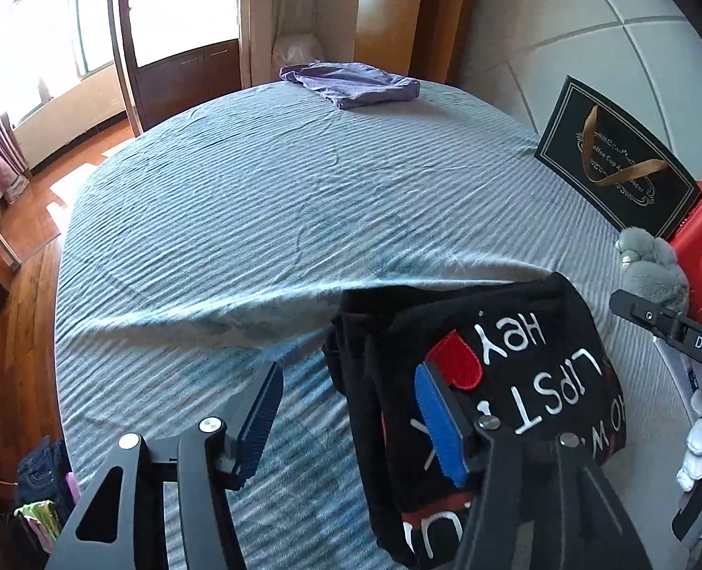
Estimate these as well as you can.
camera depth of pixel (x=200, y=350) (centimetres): 17.1
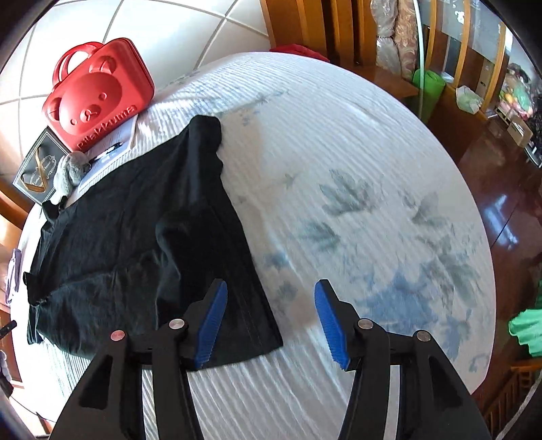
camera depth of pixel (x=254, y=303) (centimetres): 16.1
